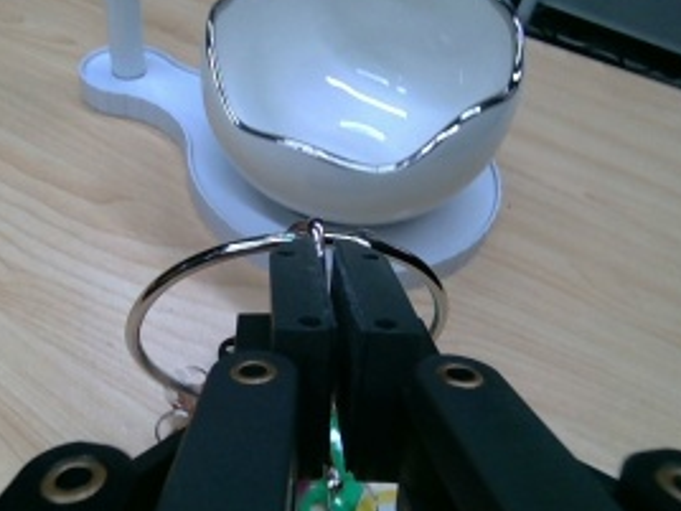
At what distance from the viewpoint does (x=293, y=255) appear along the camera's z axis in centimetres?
10.7

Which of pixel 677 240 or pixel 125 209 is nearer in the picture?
pixel 125 209

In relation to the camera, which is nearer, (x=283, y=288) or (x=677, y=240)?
(x=283, y=288)

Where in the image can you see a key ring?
(181,270)

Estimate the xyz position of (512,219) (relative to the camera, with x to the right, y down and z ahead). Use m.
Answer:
(0.091, -0.019, 0.309)

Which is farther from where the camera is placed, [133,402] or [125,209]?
[125,209]

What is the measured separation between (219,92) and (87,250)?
9.8cm

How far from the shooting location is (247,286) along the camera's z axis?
0.814 ft

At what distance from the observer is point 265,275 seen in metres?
0.254

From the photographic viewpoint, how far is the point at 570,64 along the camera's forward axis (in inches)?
17.30

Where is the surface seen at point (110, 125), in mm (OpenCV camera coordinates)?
(-133, -75, 308)

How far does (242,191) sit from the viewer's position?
0.881ft

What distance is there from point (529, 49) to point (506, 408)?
0.437m

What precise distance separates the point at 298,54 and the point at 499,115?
0.369 ft

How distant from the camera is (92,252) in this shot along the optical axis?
0.804ft

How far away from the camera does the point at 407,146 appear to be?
274 mm

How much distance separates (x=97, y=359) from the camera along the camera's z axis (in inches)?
8.31

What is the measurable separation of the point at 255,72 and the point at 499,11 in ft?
0.355
